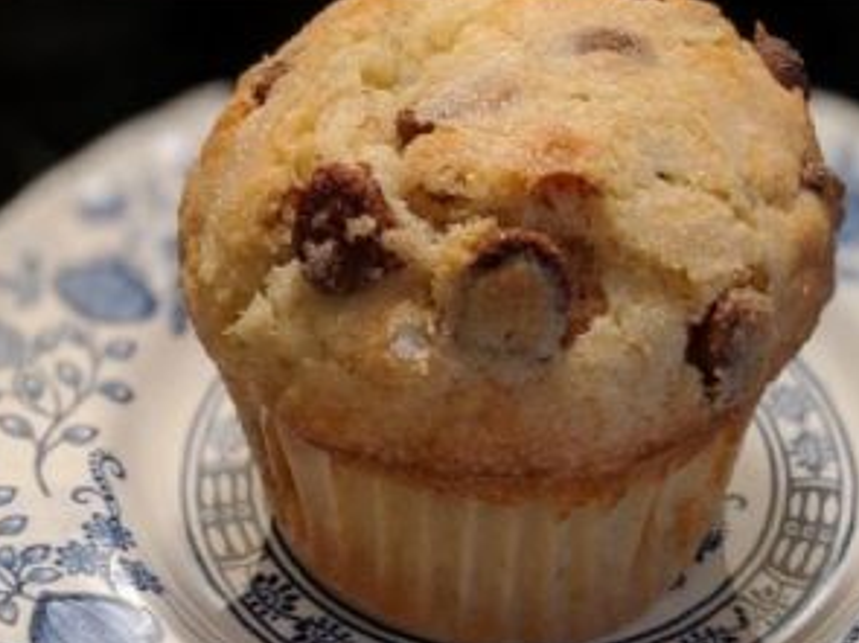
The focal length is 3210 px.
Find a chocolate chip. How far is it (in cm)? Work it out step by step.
Location: (342, 228)
Endpoints: (336, 167), (350, 289)
Size in pixels = sqrt((350 - 336)^2 + (289 - 167)^2) = 123 px
Actual size ≈ 1.4 cm
Depth = focal length * actual size / size in pixels = 3210 * 1.4 / 123 = 36.5 cm
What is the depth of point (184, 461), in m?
0.413
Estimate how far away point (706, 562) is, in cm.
40.2
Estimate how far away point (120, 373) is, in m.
0.423
